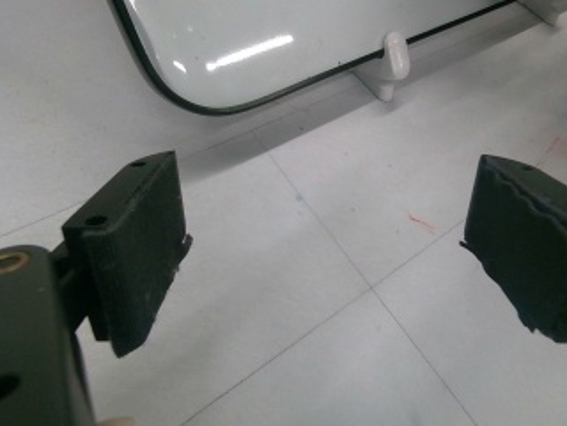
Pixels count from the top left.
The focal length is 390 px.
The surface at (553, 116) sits 0.223 m from the camera.
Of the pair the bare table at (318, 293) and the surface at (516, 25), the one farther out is the surface at (516, 25).
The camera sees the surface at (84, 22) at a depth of 0.208 m.
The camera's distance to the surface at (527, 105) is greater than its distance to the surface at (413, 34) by 0.030 m.
